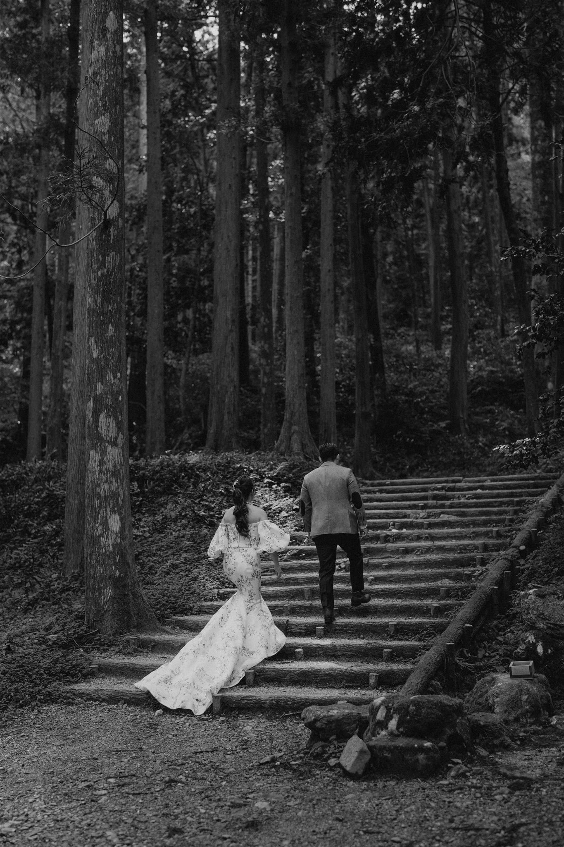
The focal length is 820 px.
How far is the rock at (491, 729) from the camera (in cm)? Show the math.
Opposite edges: (467, 715), (510, 743)
True size ≈ 34.9 cm
Size in pixels = √((510 − 467)² + (743 − 715)²) = 51 px
Distance from the camera = focal length × true size / size in pixels = 820 × 34.9 / 51 = 561.1 cm
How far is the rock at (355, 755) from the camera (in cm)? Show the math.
Opposite edges: (363, 741), (347, 772)
True size ≈ 22.1 cm
Size in pixels = √((363 − 347)² + (772 − 741)²) = 35 px
Distance from the camera = focal length × true size / size in pixels = 820 × 22.1 / 35 = 517.8 cm
